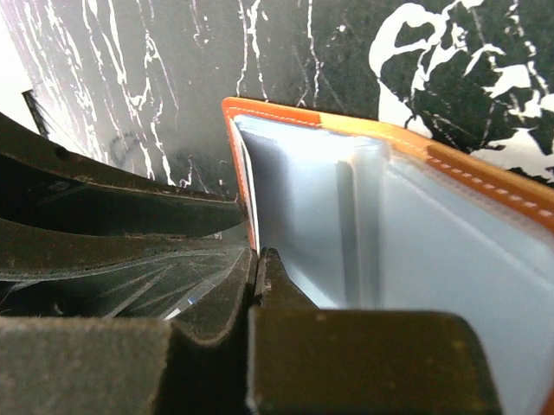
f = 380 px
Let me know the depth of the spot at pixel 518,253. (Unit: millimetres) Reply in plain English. The spot at pixel 518,253 appears at a camera distance of 79 millimetres.
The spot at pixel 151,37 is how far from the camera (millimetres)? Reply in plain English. Along the camera's viewing axis, the spot at pixel 151,37 is 192 millimetres out.
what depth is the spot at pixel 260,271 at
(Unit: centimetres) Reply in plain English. In this image, the depth of the spot at pixel 260,271 is roughly 11.3 centimetres.
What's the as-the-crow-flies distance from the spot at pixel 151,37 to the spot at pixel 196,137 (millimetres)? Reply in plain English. The segment joining the spot at pixel 151,37 and the spot at pixel 196,137 has a length of 55 millimetres.
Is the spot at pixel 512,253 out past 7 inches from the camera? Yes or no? no
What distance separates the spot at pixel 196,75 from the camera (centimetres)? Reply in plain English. Measured from the camera, the spot at pixel 196,75 is 17.5 centimetres away.
